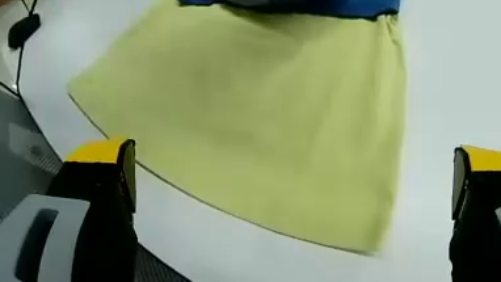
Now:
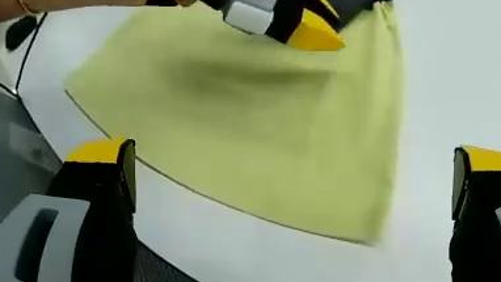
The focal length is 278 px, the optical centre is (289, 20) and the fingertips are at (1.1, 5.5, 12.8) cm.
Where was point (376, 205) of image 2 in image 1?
[378, 217]
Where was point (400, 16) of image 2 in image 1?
[405, 29]
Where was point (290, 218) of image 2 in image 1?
[291, 227]
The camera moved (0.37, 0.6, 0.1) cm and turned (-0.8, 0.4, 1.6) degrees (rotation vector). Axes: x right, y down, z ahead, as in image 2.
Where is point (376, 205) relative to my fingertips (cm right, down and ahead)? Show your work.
In image 1: (378, 217)
Lens distortion: too large to triangulate
Depth ≈ 14.8 cm
Right of the camera ≈ 5.8 cm
Down from the camera ≈ 12.3 cm
From the fingertips = (right, down, depth) - fingertips = (5.8, 12.3, 14.8) - (1.1, 5.5, 12.8) = (4.7, 6.8, 2.0) cm
Would the fingertips close on that exact spot? no
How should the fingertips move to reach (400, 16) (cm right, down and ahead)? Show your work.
In image 1: (405, 29)
Lens distortion: small
Without the rotation = (405, 29) rotated by (0.8, -0.4, -1.6) degrees = (403, 22)
Disparity in y = 22 - 16 = 6 px, too small to triangulate
Depth ≈ 28.8 cm
Right of the camera ≈ 12.2 cm
Down from the camera ≈ -0.5 cm
From the fingertips = (right, down, depth) - fingertips = (12.2, -0.5, 28.8) - (1.1, 5.5, 12.8) = (11.1, -6.0, 16.0) cm
Would the fingertips close on that exact spot? no
